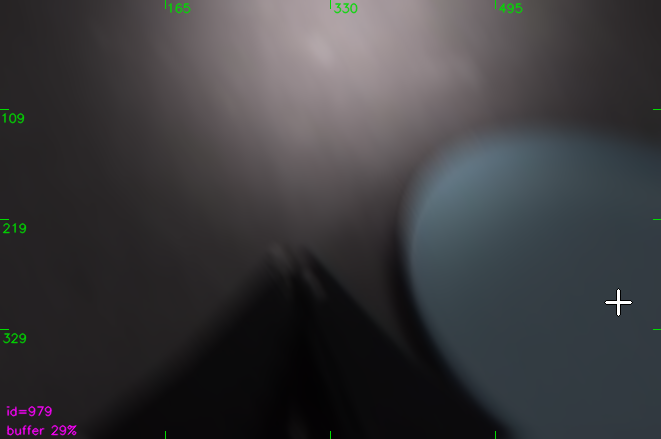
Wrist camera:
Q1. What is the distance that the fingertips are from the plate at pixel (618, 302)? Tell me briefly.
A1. 24.7cm from the fingertips.

